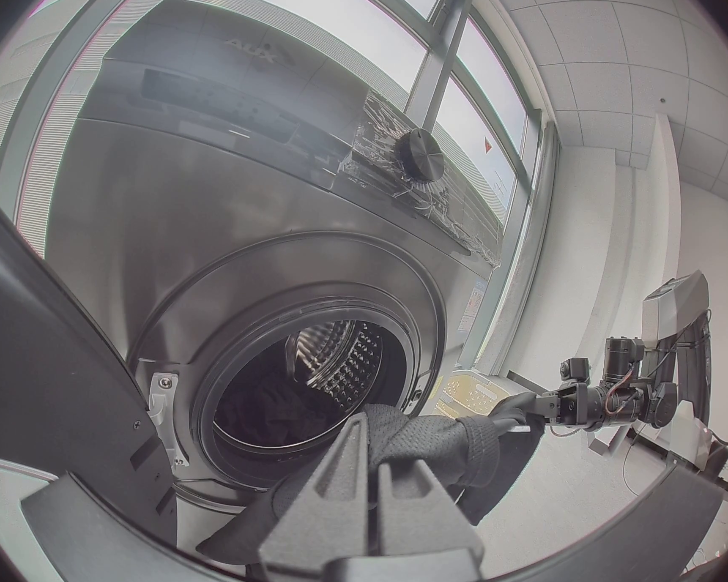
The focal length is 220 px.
Question: What's the depth to the surface at x=238, y=328?
Answer: About 17.3 cm.

Question: What distance separates the surface at x=438, y=206 from the camera?
Answer: About 24.9 cm.

Question: Let me know the depth of the surface at x=193, y=291.
Answer: About 14.2 cm.

Question: How far does the camera sit from the surface at x=319, y=313?
Answer: About 21.2 cm.

